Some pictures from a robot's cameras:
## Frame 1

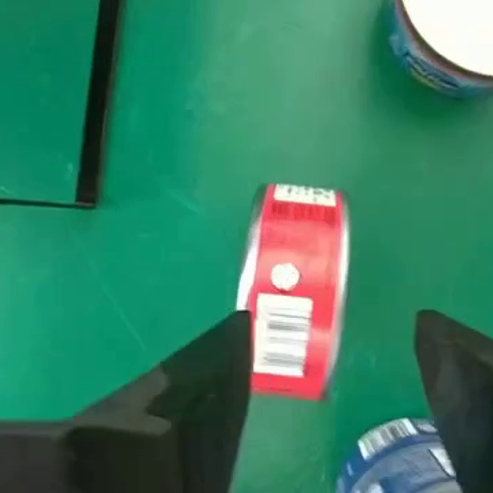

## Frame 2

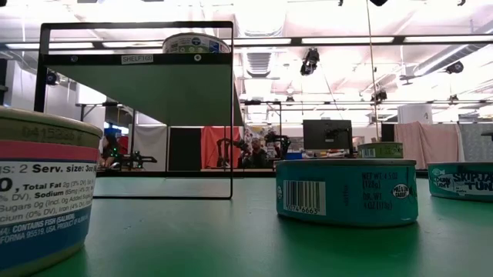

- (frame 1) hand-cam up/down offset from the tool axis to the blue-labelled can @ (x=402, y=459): 3.8 inches down
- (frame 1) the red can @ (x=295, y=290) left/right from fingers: 0.4 inches to the left
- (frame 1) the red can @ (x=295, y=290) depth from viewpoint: 5.5 inches
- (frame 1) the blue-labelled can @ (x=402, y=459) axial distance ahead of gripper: 2.2 inches
